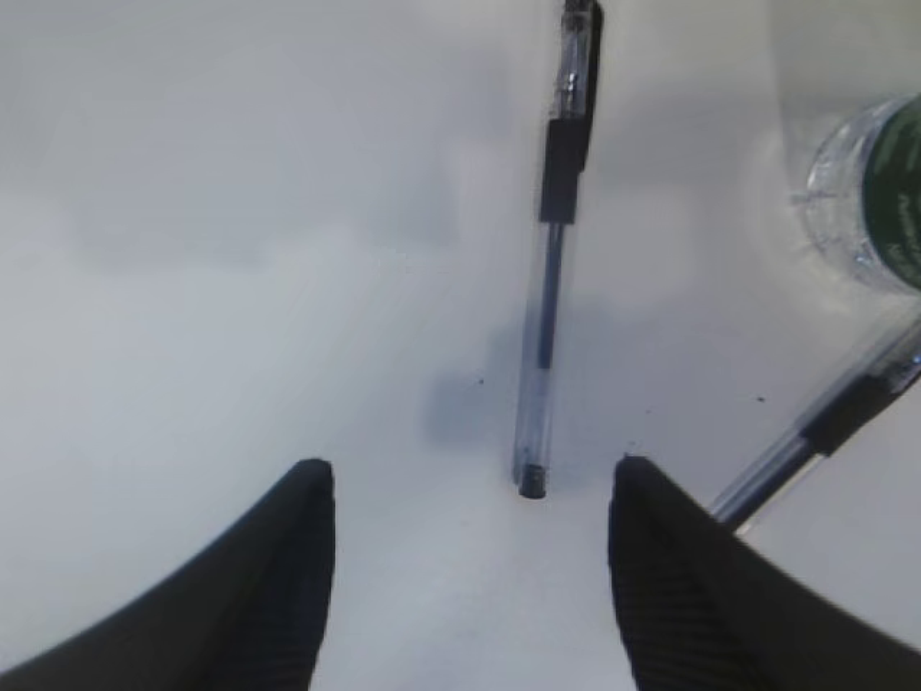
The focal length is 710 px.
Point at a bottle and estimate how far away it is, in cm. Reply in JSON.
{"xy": [861, 200], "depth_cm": 20.1}
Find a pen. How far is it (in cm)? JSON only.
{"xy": [852, 406], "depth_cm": 23.1}
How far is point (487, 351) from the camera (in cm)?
21.4
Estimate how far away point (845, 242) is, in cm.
21.4
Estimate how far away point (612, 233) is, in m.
0.218
